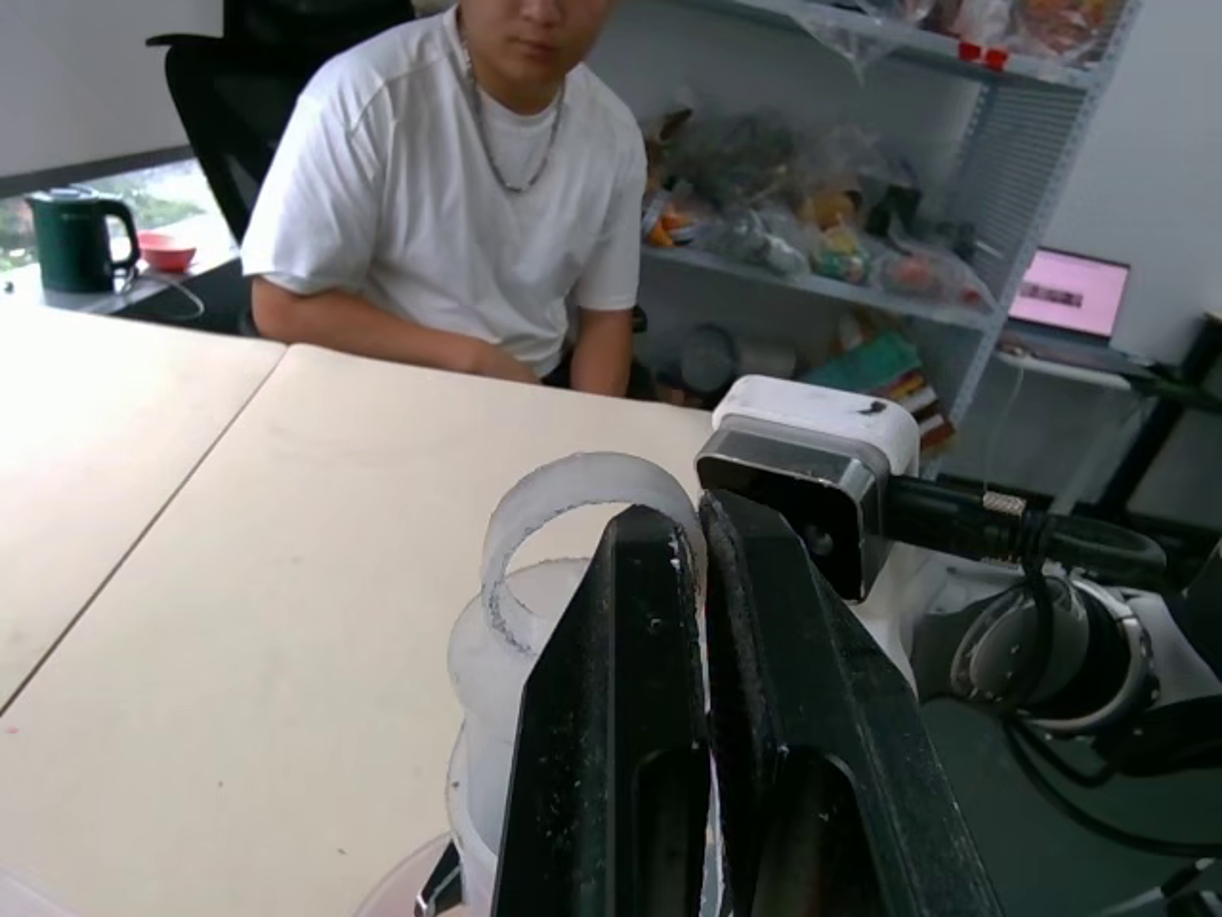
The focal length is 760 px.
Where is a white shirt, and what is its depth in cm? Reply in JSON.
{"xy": [384, 205], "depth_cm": 86.6}
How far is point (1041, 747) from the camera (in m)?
0.32
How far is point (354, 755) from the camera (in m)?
0.32
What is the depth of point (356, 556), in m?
0.43
